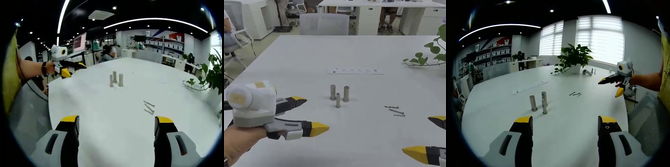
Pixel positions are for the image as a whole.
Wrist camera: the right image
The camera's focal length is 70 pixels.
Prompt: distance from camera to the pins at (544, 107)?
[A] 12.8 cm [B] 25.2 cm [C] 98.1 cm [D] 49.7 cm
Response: [B] 25.2 cm

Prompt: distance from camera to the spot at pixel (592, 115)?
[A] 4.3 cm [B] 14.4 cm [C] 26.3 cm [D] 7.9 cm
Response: [C] 26.3 cm

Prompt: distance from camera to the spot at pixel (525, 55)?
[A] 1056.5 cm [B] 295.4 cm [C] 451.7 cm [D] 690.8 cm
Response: [C] 451.7 cm

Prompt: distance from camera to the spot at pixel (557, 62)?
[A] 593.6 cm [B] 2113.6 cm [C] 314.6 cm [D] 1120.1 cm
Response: [C] 314.6 cm

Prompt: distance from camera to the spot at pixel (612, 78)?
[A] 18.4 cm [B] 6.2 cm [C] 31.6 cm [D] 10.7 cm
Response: [C] 31.6 cm

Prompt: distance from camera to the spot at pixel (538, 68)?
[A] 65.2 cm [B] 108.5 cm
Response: [B] 108.5 cm

